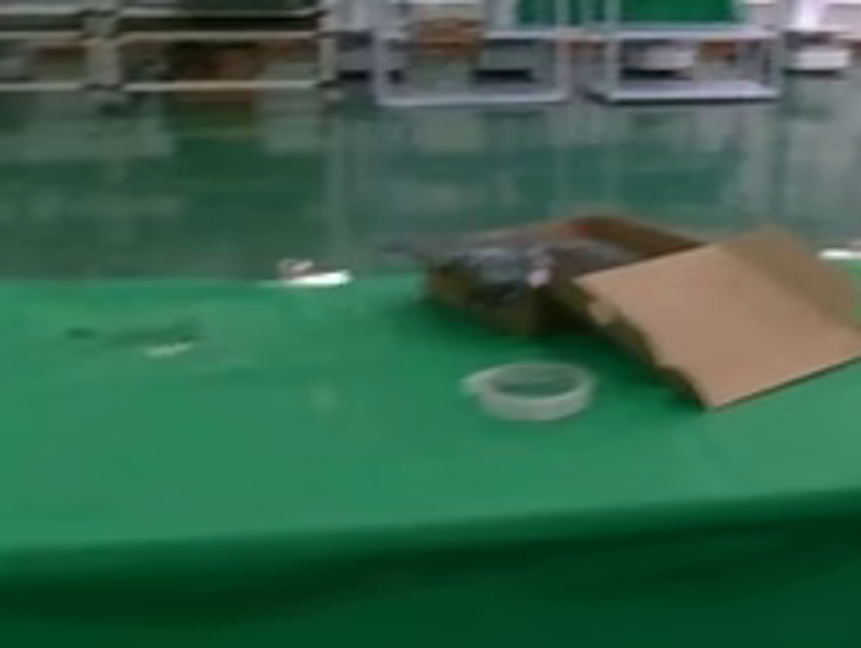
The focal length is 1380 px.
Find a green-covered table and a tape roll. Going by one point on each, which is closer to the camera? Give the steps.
Green-covered table: at (208, 474), depth ≈ 91.0 cm
Tape roll: at (526, 390), depth ≈ 106.8 cm
Depths: 91.0 < 106.8
Answer: green-covered table
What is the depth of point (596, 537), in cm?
87.6
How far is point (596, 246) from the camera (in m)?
1.35
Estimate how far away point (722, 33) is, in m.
6.83
